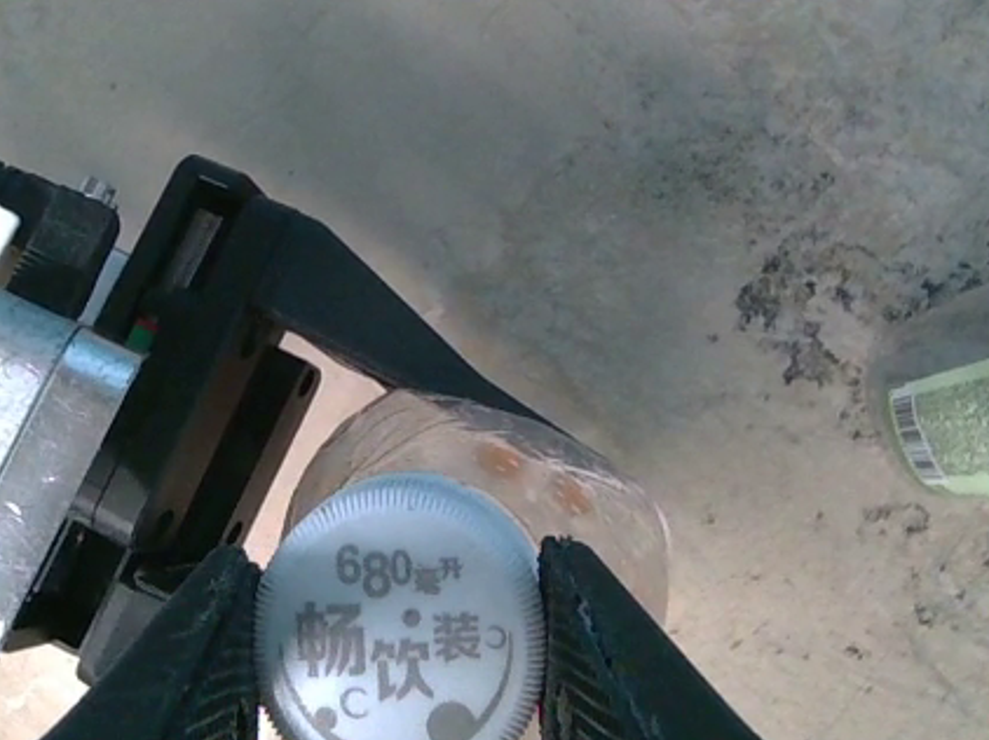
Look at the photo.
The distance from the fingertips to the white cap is 10 mm.
